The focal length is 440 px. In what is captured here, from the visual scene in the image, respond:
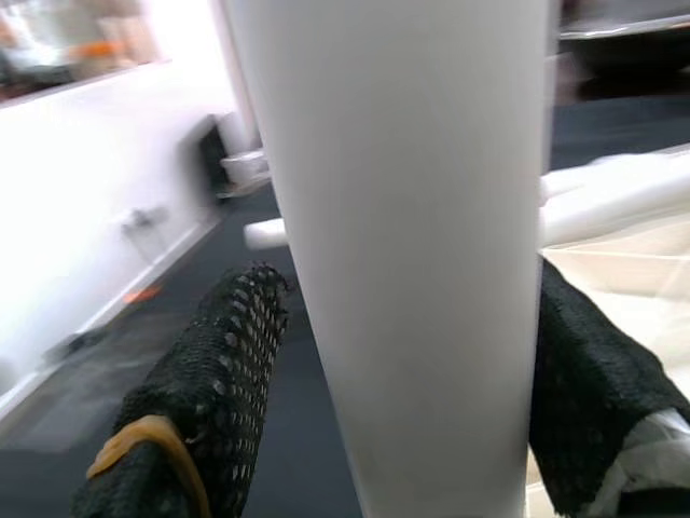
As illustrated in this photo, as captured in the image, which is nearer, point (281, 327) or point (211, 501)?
point (211, 501)

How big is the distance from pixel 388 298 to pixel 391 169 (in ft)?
0.055

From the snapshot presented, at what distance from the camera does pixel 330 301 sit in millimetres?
63

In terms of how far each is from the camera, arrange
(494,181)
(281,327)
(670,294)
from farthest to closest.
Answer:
(670,294), (281,327), (494,181)

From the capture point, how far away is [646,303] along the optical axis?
28.7 cm

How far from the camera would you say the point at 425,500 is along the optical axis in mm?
74

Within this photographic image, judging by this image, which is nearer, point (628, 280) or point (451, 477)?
point (451, 477)

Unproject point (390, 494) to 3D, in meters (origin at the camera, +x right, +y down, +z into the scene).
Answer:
(0.008, 0.042, 0.077)

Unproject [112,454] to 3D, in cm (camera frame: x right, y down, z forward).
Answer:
(-2.9, 2.5, 5.4)

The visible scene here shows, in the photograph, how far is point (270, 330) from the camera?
85mm

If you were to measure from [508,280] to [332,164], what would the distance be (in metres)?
0.028

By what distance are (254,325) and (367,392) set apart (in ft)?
0.075

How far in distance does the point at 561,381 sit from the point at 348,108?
0.048 m

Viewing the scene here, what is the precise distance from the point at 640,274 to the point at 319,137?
319 mm

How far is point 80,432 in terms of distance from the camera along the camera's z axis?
28.9 centimetres

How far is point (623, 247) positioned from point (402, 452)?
33.1 cm

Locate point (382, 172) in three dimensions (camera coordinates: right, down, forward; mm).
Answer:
(4, -10, 54)

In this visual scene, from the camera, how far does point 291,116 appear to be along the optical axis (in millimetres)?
56

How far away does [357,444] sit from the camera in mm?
76

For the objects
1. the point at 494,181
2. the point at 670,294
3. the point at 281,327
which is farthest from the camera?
the point at 670,294

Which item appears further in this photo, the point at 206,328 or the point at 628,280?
the point at 628,280

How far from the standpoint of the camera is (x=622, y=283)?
30.1 cm

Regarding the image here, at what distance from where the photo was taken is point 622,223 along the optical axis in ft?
1.113
